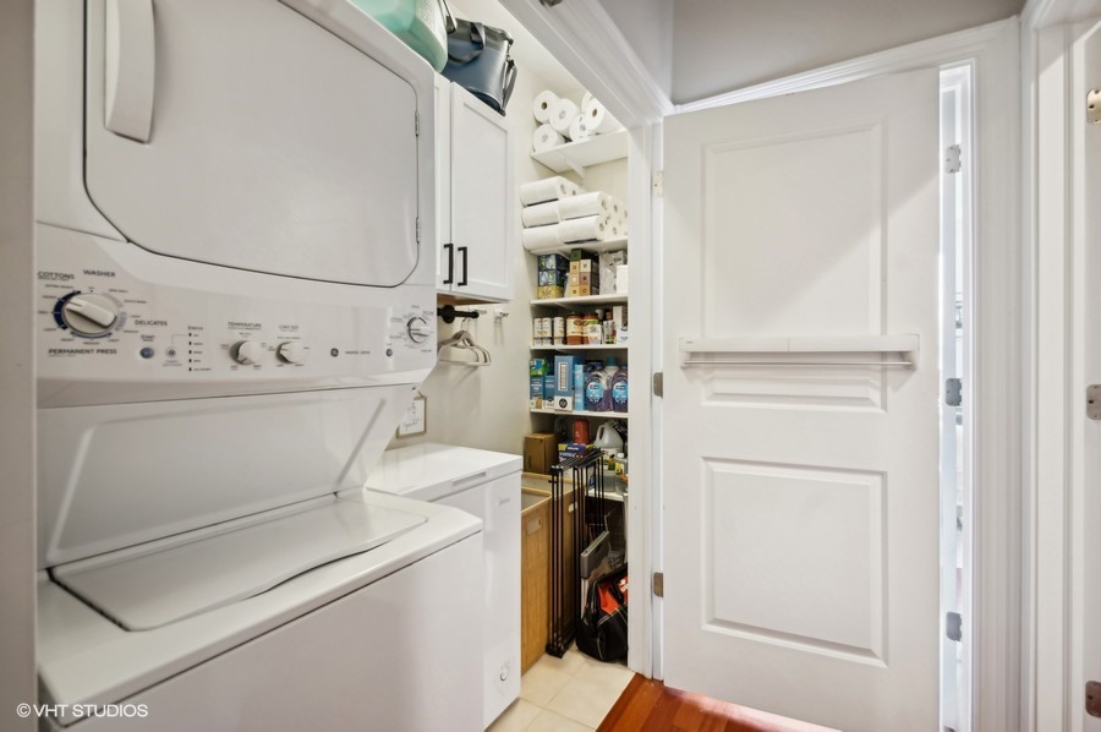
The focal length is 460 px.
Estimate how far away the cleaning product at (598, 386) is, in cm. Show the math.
Edge pixels: (597, 361), (597, 411)
True span ≈ 27.4 cm
Span in pixels = 411 - 361 = 50 px
Depth = focal length × true span / span in pixels = 460 × 27.4 / 50 = 252.1 cm
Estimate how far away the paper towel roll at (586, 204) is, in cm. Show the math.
Edge pixels: (557, 207), (610, 199)
True span ≈ 28.4 cm
Span in pixels = √((610 - 557)² + (207 - 199)²) = 54 px
Depth = focal length × true span / span in pixels = 460 × 28.4 / 54 = 241.9 cm
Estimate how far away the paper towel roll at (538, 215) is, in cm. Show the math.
Edge pixels: (521, 217), (559, 211)
True span ≈ 21.6 cm
Span in pixels = √((559 - 521)² + (217 - 211)²) = 38 px
Depth = focal length × true span / span in pixels = 460 × 21.6 / 38 = 261.5 cm
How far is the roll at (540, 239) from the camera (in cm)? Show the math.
Edge pixels: (522, 242), (559, 237)
True span ≈ 21.5 cm
Span in pixels = √((559 - 522)² + (242 - 237)²) = 37 px
Depth = focal length × true span / span in pixels = 460 × 21.5 / 37 = 267.3 cm
